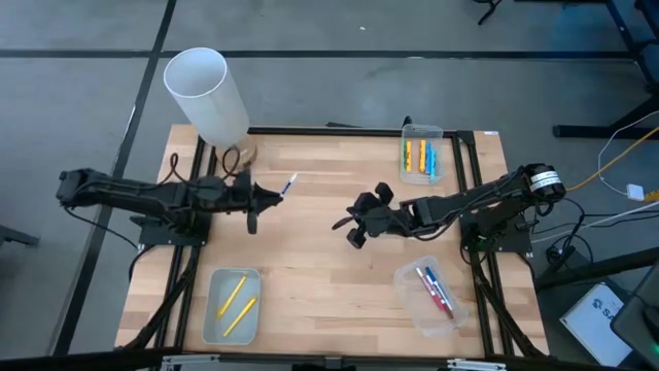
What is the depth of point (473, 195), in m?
0.700
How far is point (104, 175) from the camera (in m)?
0.755
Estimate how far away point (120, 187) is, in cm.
75.9
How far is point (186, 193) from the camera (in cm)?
79.7
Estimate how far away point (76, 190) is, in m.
0.772
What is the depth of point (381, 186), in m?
0.876
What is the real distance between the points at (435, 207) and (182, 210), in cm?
59.0
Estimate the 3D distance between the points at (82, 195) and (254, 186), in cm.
38.9
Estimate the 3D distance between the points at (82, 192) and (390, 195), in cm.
74.3
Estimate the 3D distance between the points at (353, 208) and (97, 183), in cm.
62.3
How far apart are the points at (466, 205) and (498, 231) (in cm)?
27.5
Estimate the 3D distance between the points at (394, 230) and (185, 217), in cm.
57.6
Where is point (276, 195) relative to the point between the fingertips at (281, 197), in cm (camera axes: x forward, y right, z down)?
-0.7, -1.3, -0.6
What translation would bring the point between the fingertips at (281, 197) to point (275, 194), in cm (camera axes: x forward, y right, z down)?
-1.0, -1.5, -0.9
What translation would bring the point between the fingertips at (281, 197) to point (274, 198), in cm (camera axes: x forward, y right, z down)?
-1.9, -1.6, 0.2
